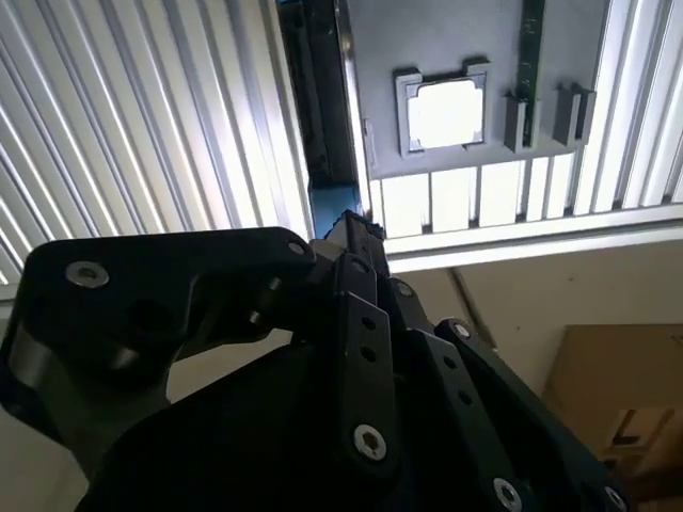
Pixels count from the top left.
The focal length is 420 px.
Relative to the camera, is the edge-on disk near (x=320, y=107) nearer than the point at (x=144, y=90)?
yep
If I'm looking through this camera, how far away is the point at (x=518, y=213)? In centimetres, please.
35.3 centimetres
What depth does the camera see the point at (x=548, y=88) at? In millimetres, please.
288 millimetres
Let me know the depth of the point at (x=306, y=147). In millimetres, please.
164 millimetres
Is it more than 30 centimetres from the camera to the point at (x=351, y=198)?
nope
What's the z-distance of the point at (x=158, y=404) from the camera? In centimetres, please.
7.1 centimetres
